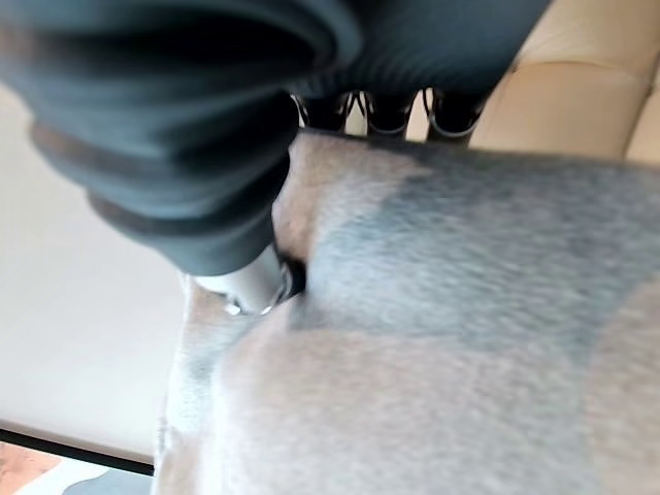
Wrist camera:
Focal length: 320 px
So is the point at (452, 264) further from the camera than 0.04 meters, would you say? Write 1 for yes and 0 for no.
1
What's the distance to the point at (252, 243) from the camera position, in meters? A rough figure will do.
0.08 meters
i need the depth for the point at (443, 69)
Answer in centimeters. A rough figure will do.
7 centimeters
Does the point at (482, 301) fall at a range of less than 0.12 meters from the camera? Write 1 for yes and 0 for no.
1
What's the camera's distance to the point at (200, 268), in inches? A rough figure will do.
3 inches
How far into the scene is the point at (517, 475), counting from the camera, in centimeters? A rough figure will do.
7 centimeters
